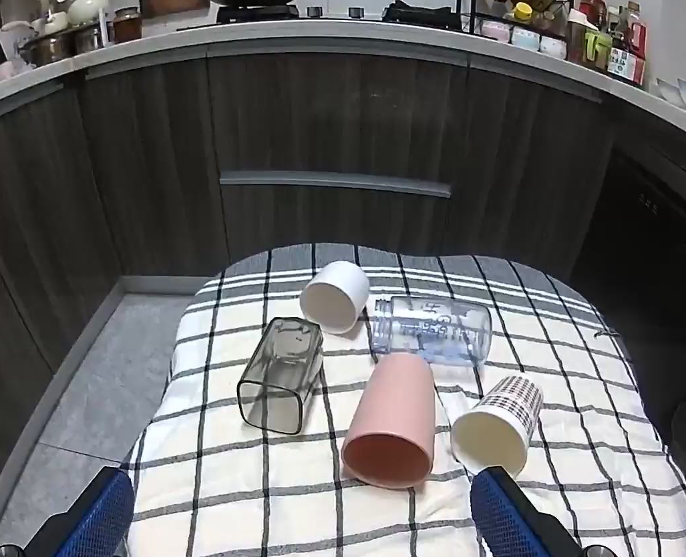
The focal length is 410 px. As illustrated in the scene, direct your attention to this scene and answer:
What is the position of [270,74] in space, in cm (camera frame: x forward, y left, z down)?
(87.6, 15.6, -49.0)

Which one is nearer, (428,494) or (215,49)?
(428,494)

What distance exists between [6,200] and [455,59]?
1045 millimetres

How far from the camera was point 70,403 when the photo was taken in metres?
0.904

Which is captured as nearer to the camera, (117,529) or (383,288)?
(117,529)

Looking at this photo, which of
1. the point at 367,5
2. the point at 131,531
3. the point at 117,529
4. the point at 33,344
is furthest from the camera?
the point at 367,5

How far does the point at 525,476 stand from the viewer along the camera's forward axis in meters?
0.326

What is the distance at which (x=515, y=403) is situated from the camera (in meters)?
0.322

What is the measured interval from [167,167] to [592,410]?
1.079 m

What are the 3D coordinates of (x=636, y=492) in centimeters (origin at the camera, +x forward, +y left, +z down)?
(30.3, -31.6, 19.9)

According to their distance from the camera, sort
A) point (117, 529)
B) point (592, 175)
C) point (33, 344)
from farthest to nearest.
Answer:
point (592, 175)
point (33, 344)
point (117, 529)

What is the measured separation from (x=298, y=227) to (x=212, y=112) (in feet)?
1.275

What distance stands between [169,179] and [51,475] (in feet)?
2.750

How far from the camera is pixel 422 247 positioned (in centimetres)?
112.8

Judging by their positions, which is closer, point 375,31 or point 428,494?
point 428,494

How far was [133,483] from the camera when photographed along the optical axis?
0.962 ft

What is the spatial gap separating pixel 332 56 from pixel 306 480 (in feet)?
2.853

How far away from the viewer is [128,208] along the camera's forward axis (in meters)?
1.086

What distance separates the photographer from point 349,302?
0.441 metres

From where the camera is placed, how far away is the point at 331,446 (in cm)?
34.8

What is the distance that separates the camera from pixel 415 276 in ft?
1.903

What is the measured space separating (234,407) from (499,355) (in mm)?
309

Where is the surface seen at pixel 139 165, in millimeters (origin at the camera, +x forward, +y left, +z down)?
(1008, 546, -333)
